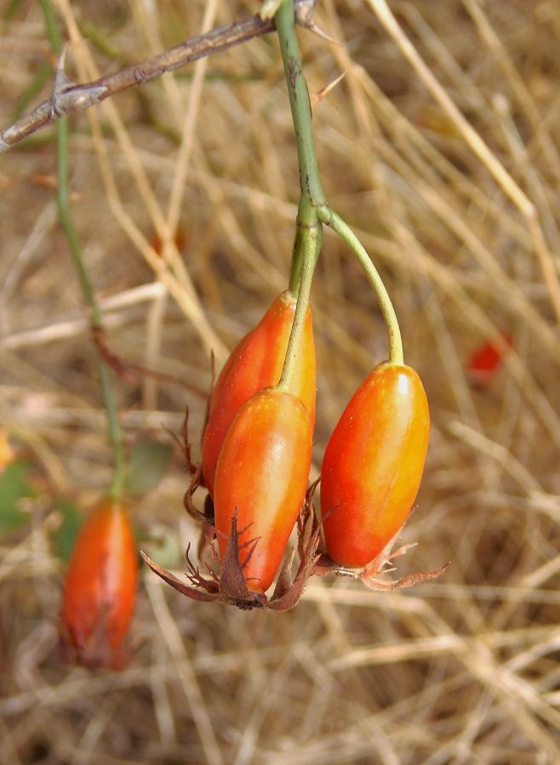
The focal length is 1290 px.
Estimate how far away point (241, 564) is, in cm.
13.2
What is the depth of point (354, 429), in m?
0.14
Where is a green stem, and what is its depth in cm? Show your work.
Position in the image: (308, 263)
Endpoints: (288, 390), (311, 227)
Size in the image = sqrt((311 - 288)^2 + (390 - 227)^2) = 165 px
Physical size: about 1.7 cm
Depth = focal length * physical size / size in the image = 1290 * 1.7 / 165 = 13.3 cm
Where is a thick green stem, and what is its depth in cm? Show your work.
Position in the image: (300, 114)
Endpoints: (285, 0), (314, 223)
Size in the image = sqrt((314 - 285)^2 + (223 - 0)^2) = 225 px
Physical size: about 2.3 cm
Depth = focal length * physical size / size in the image = 1290 * 2.3 / 225 = 13.2 cm
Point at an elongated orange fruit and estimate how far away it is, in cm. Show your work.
Position in the image: (258, 375)
Endpoints: (203, 477), (307, 310)
Size in the image = sqrt((307 - 203)^2 + (477 - 310)^2) = 197 px
Physical size: about 2.2 cm
Depth = focal length * physical size / size in the image = 1290 * 2.2 / 197 = 14.4 cm
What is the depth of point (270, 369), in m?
0.14
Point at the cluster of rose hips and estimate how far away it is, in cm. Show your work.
Position in the image: (282, 465)
Endpoints: (241, 605), (310, 309)
Size in the image = sqrt((310 - 241)^2 + (605 - 309)^2) = 304 px
Physical size: about 3.2 cm
Depth = focal length * physical size / size in the image = 1290 * 3.2 / 304 = 13.6 cm
